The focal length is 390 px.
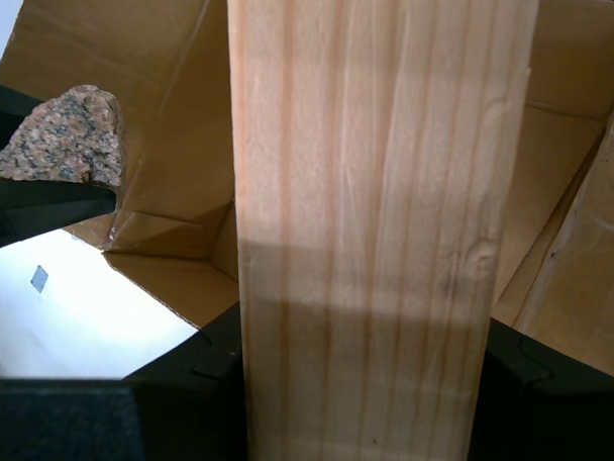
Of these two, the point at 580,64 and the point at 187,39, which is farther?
the point at 187,39

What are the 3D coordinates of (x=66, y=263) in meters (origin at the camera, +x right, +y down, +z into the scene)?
(-0.269, 0.037, 0.439)

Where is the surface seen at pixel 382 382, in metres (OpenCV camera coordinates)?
(0.013, 0.026, 0.068)

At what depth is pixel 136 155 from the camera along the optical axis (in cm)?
24.5

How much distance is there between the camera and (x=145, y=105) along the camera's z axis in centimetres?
24.0

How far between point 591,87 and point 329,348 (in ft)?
0.72

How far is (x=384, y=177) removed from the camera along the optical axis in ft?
0.19

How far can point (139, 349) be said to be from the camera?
37.3cm

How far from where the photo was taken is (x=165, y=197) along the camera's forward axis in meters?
0.28

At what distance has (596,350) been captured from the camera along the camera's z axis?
114mm

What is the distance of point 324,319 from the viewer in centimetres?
6.6

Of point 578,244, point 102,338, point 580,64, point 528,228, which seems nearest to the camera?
point 578,244

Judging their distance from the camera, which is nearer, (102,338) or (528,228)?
(528,228)

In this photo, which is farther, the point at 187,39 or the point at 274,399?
the point at 187,39

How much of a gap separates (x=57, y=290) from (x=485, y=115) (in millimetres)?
499

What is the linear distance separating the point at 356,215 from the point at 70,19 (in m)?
0.22

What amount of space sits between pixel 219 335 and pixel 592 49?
0.664ft

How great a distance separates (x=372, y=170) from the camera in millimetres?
59

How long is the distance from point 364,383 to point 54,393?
48mm

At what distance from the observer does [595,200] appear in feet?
0.43

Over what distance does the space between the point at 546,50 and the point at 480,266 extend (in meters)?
0.18

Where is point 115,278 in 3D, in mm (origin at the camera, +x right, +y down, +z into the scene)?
(-194, 49, 400)

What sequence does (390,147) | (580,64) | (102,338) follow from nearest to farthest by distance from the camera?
(390,147), (580,64), (102,338)
